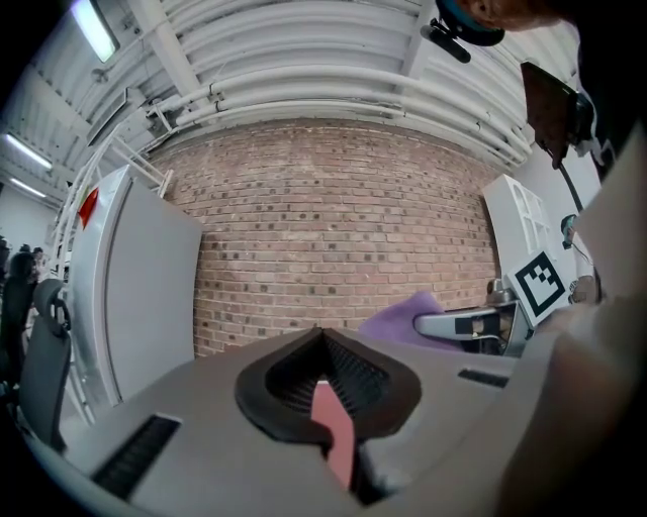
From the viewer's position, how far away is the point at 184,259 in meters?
0.631

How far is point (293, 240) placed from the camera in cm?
83.1

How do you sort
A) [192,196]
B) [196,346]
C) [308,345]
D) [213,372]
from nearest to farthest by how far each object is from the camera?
1. [213,372]
2. [308,345]
3. [196,346]
4. [192,196]

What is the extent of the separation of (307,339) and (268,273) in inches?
29.98

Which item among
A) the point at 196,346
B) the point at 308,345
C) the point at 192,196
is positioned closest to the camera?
the point at 308,345

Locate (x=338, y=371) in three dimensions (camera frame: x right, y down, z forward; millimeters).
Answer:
(10, 75, 85)

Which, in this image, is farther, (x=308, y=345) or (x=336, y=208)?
(x=336, y=208)

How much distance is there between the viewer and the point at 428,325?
0.159m

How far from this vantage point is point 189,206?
0.869 metres

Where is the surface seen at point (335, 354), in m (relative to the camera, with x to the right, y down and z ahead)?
(0.008, 0.064, 0.089)

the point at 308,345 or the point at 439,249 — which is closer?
the point at 308,345

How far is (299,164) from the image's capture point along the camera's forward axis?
934 millimetres

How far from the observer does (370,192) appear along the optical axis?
0.901m

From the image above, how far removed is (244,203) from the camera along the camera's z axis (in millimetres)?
872

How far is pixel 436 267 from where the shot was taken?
2.688 feet

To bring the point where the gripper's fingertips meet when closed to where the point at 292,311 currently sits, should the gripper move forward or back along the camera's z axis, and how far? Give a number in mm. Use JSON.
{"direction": "forward", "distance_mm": 651}

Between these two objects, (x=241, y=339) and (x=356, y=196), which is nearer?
(x=241, y=339)

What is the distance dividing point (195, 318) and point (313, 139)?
147.1 centimetres

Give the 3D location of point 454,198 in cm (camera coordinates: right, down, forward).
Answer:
(103.0, -45.6, 92.4)

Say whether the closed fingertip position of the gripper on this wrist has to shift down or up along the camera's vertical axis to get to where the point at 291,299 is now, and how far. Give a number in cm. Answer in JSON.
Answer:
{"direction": "down", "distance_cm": 17.1}

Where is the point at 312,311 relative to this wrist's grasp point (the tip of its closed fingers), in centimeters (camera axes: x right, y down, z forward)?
(-5.6, 23.2, 65.4)

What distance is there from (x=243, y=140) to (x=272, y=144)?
0.288m

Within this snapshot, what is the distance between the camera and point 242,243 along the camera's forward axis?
2.704ft

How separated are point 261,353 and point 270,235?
82.7 centimetres

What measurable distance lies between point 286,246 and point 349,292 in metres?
0.419

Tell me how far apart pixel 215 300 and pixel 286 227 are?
594 millimetres

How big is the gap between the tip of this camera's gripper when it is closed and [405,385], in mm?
71
